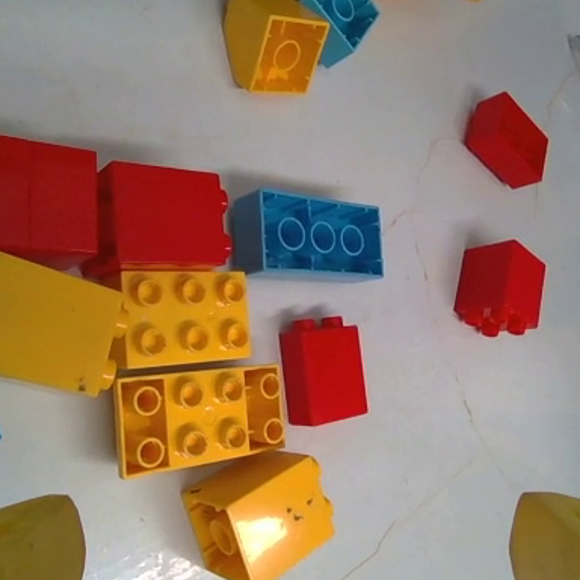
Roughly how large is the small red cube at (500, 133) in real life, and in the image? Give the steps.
True size ≈ 5.6 cm
Endpoints: (476, 109), (543, 176)
Size in the image = sqrt((543 - 476)^2 + (176 - 109)^2) = 95 px
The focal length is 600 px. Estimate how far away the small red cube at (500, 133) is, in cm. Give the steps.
Distance = focal length * true size / size in the image = 600 * 5.6 / 95 = 35.4 cm
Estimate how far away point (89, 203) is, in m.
0.174
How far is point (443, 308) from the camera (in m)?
0.316
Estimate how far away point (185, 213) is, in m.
0.193
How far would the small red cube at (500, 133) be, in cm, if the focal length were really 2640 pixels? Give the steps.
Distance = focal length * true size / size in the image = 2640 * 5.6 / 95 = 155.6 cm
